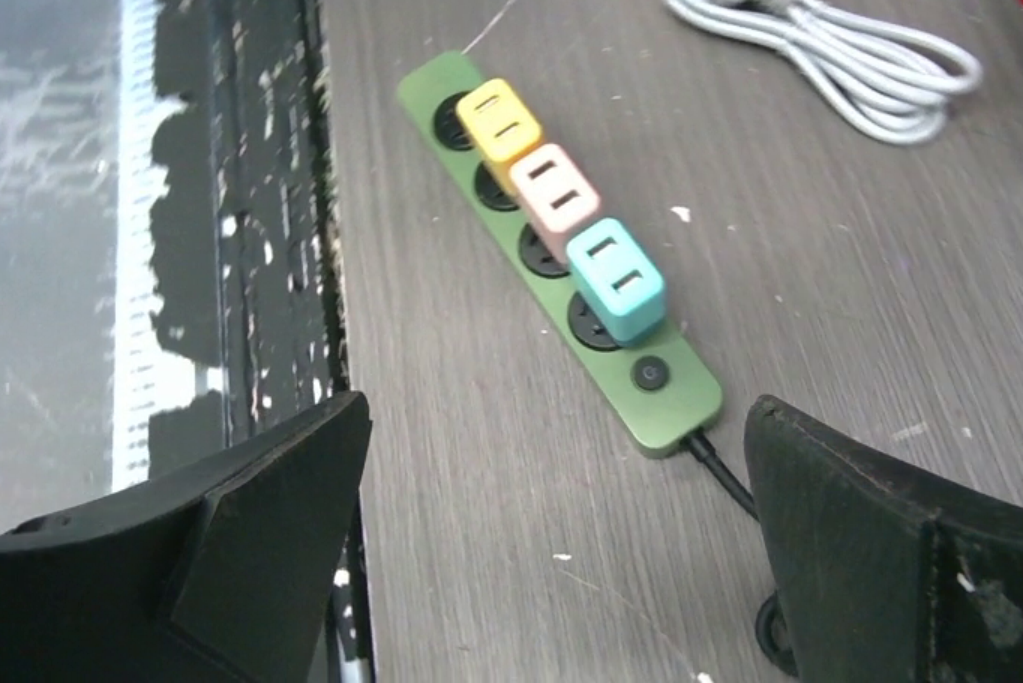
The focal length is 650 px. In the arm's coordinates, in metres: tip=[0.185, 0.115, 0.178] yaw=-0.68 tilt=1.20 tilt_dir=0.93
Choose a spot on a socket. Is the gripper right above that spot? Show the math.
Socket: pixel (662, 413)
Where the gripper would land: (593, 480)
Gap right in the picture ≈ 0.033 m
Gap up in the picture ≈ 0.026 m
Picture right, in the arm's axes = (cos(yaw), sin(yaw)) = (cos(-0.68), sin(-0.68)) = (0.778, -0.629)
Picture up, in the arm's axes = (-sin(yaw), cos(yaw)) = (0.629, 0.778)
Move = gap right × picture right + gap up × picture up = 0.033 × (0.778, -0.629) + 0.026 × (0.629, 0.778) = (0.042, -0.001) m
New position = tip + move = (0.185, 0.115) + (0.042, -0.001) = (0.227, 0.114) m
Length of the move = √(0.042² + (-0.001)²) = 0.042 m
Lined up (within 0.02 m)? 0.042 ≥ 0.02, so no
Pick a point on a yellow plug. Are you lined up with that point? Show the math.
Yellow plug: pixel (498, 120)
Where the gripper would land: (593, 480)
Gap right in the picture ≈ -0.035 m
Gap up in the picture ≈ 0.148 m
Picture right, in the arm's axes = (cos(yaw), sin(yaw)) = (cos(-0.68), sin(-0.68)) = (0.778, -0.629)
Picture up, in the arm's axes = (-sin(yaw), cos(yaw)) = (0.629, 0.778)
Move = gap right × picture right + gap up × picture up = -0.035 × (0.778, -0.629) + 0.148 × (0.629, 0.778) = (0.066, 0.137) m
New position = tip + move = (0.185, 0.115) + (0.066, 0.137) = (0.251, 0.252) m
Length of the move = √(0.066² + 0.137²) = 0.152 m
Lined up (within 0.02 m)? 0.152 ≥ 0.02, so no
